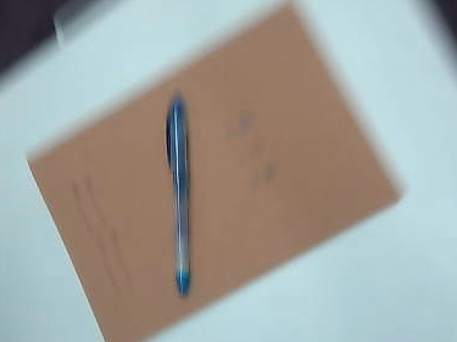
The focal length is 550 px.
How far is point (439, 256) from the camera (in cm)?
39.7
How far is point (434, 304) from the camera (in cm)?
39.4
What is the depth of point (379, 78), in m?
0.42
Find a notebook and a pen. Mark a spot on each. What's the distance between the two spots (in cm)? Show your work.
Notebook: at (289, 184), depth ≈ 42.0 cm
Pen: at (179, 197), depth ≈ 42.8 cm
Gap in the image plane ≈ 8.5 cm
Depth gap = 42.8 - 42.0 = 0.8 cm
Straight-line distance = √(gap in the image plane² + depth gap²) = √(8.5² + 0.8²) = 8.5 cm
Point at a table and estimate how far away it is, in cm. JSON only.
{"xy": [375, 330], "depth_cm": 40.0}
